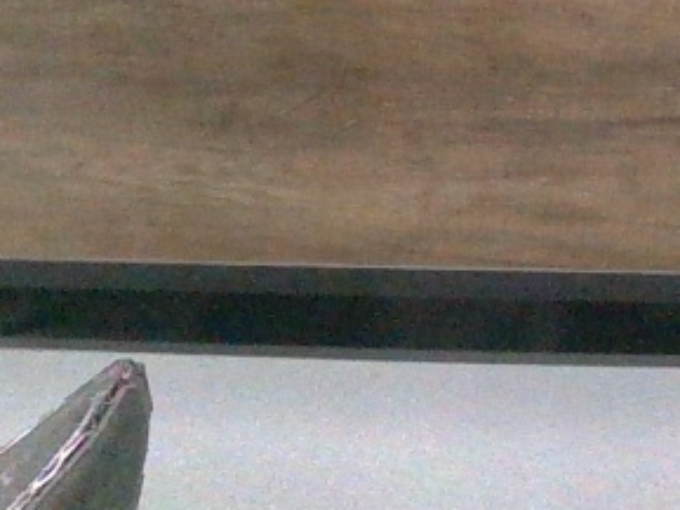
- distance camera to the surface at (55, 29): 27.8 inches
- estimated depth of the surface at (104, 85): 28.7 inches
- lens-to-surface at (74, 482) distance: 3.4 inches
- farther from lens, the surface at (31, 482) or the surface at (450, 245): the surface at (450, 245)
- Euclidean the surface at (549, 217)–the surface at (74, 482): 27.1 inches
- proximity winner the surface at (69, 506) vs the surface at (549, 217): the surface at (69, 506)
